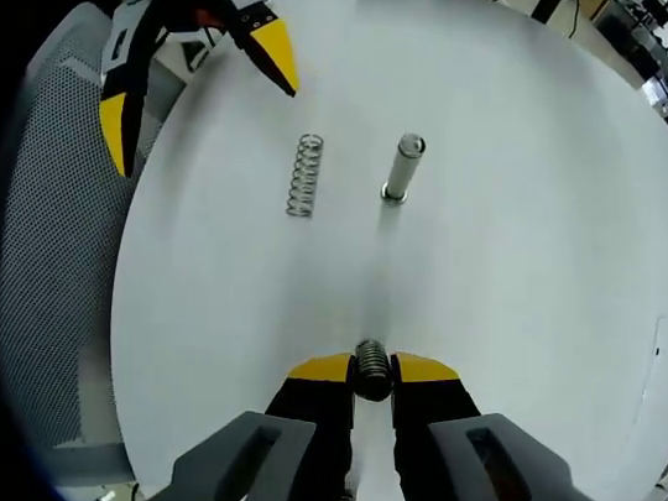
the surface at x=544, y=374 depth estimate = 0.124 m
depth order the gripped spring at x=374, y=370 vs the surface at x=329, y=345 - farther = the surface at x=329, y=345
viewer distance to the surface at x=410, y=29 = 0.186 m
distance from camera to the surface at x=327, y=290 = 0.148 m
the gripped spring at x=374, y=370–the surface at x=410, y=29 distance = 0.292 m
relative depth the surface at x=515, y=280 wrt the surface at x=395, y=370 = 0.043 m
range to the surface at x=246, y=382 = 0.141 m
